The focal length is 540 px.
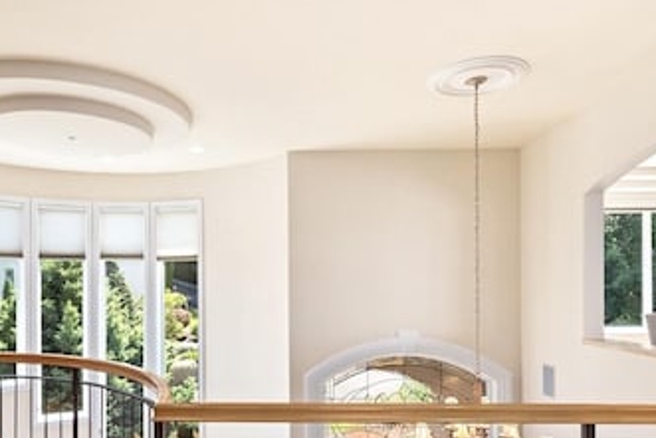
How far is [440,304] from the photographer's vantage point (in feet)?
18.0

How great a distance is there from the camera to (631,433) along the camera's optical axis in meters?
3.76

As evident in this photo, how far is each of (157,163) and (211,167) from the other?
2.00 feet

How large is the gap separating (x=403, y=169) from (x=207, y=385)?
127 inches

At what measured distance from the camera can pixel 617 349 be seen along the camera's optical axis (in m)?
4.02

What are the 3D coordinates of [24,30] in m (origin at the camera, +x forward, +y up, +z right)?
(2.91, 1.00, -1.65)

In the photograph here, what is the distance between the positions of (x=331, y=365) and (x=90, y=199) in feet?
11.3

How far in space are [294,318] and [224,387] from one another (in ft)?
4.60

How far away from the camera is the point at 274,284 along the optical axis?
5.61 metres

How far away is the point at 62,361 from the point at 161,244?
336cm

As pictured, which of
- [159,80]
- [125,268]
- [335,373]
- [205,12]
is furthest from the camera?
[125,268]

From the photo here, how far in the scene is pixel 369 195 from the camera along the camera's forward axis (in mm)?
5595

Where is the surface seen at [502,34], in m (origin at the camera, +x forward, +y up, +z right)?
(3.25, 0.98, 0.93)

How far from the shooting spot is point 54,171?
6.03 meters

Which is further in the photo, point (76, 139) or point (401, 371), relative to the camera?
point (401, 371)

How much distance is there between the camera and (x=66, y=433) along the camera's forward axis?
226 inches

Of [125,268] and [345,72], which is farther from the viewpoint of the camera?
[125,268]

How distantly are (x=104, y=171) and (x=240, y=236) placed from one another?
178cm

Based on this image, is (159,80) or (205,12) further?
(159,80)

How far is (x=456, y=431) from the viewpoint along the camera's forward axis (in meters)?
3.46

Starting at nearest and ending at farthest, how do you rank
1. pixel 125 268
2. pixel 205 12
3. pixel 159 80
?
pixel 205 12 → pixel 159 80 → pixel 125 268

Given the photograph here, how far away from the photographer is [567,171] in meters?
4.76

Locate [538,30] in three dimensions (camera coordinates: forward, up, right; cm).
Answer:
(322, 98, 110)
